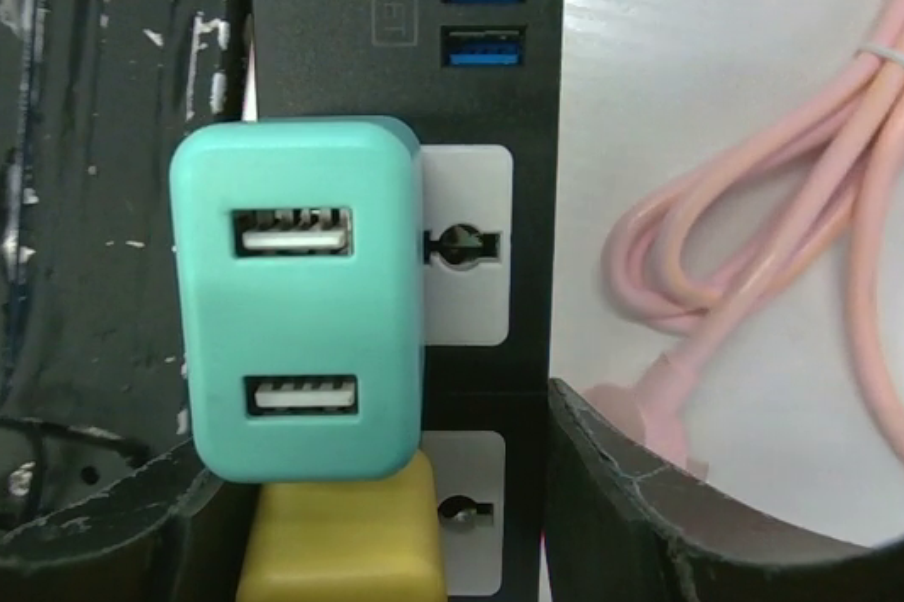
Question: In the image, to move the teal adapter at pixel 295,190 to the yellow adapter at pixel 341,601, is the direction down or up?
Answer: down

Question: Is the width of the teal adapter at pixel 295,190 smaller than 5 cm? True or false?
Answer: true

